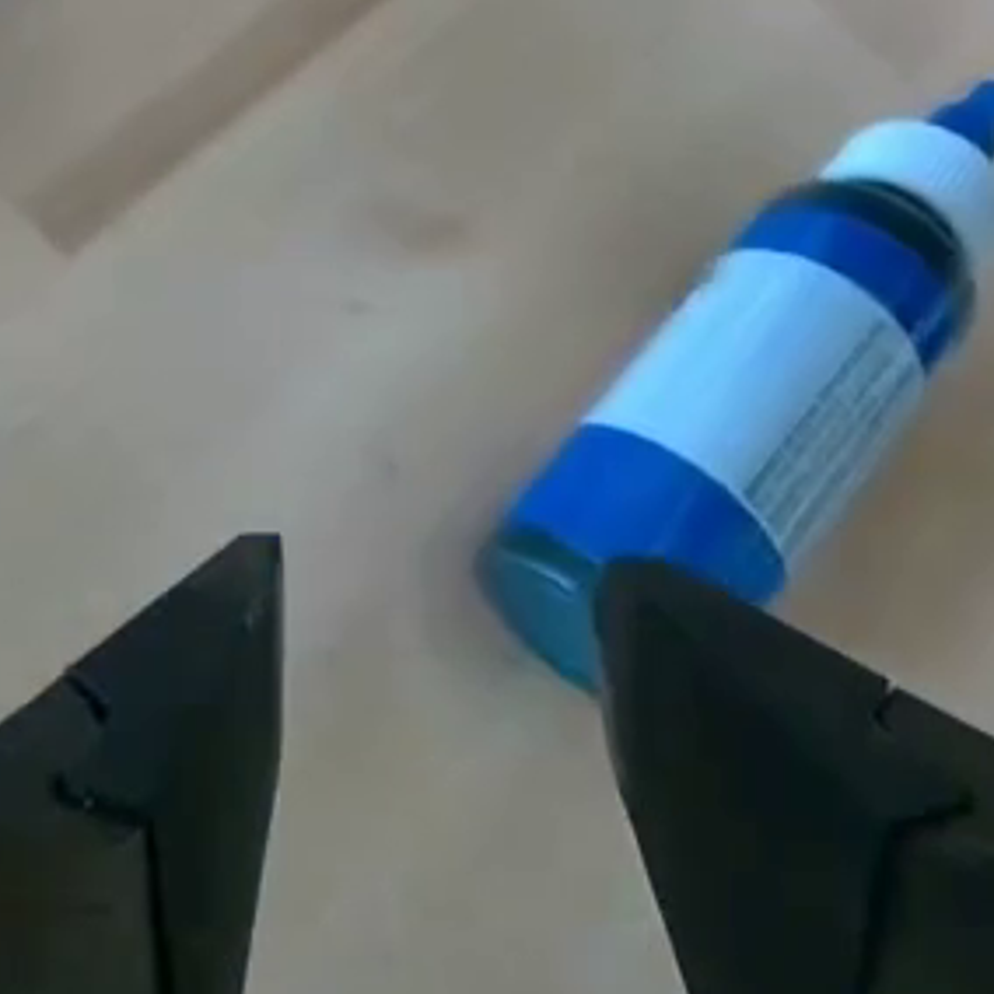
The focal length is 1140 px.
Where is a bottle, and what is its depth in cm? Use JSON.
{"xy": [722, 453], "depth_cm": 14.2}
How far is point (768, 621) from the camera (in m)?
0.087
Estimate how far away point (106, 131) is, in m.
0.172
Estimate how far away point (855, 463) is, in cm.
14.9
